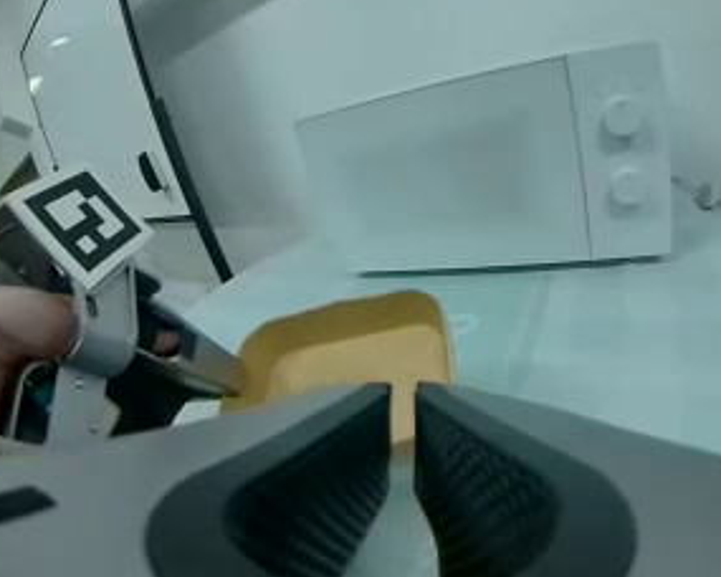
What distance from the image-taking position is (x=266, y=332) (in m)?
0.321

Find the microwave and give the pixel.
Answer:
(484, 168)

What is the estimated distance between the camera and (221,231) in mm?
1497

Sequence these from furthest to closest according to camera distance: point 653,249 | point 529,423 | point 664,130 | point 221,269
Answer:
point 221,269 → point 653,249 → point 664,130 → point 529,423

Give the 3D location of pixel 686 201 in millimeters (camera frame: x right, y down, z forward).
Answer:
(499, -112, 451)

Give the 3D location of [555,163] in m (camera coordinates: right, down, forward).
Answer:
(0.211, -0.130, 0.363)

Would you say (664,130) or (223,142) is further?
(223,142)

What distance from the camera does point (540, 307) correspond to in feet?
1.317

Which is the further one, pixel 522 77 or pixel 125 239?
pixel 522 77

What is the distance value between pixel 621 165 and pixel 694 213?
22.5cm

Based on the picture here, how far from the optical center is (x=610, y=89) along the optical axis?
0.292 meters

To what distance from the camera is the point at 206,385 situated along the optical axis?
257 mm

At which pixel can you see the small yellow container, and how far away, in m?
(330, 337), 0.330 m

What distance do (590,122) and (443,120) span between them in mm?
161

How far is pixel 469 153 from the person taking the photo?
1.316 feet

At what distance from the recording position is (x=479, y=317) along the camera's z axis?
42.7cm

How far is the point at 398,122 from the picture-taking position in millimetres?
418

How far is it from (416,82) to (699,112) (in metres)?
0.585

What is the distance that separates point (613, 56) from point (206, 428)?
1.368ft
